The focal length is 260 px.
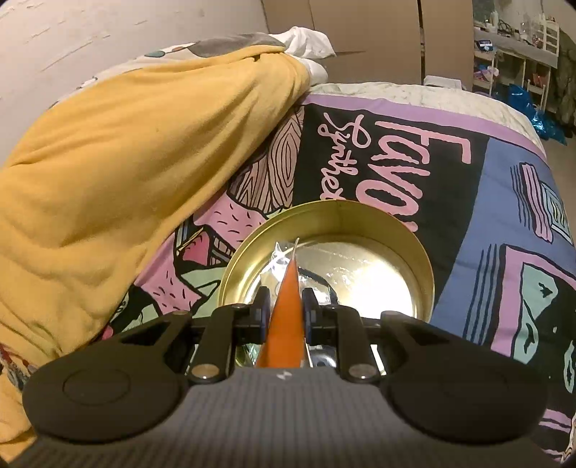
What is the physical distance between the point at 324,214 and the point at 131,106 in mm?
472

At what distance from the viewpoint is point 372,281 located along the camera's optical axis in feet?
1.25

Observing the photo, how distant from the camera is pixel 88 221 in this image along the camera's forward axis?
40.0 centimetres

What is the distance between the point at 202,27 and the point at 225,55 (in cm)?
103.9

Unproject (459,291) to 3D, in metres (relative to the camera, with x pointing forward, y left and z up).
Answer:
(0.323, -0.255, -0.090)

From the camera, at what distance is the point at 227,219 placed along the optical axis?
530 millimetres

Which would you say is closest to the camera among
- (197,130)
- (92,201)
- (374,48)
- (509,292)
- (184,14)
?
(509,292)

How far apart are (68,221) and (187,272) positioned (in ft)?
0.83

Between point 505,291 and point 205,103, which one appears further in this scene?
point 205,103

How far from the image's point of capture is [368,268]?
0.40 meters

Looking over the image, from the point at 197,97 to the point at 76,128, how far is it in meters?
0.29

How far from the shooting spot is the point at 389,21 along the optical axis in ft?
4.63

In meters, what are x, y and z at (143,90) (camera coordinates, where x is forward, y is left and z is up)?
(0.545, 0.359, 0.352)

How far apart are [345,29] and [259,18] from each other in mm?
727

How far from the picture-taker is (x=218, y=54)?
693 mm

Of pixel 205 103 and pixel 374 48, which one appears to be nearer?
pixel 205 103

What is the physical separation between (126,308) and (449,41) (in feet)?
7.58

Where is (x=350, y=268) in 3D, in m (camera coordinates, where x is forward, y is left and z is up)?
(0.406, -0.103, -0.060)

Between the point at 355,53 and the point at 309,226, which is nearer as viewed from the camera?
the point at 309,226

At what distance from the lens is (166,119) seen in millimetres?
463

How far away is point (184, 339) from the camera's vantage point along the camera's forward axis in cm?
7.8

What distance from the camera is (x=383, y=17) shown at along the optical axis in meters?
1.40

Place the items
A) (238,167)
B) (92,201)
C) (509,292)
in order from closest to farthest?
(509,292)
(92,201)
(238,167)
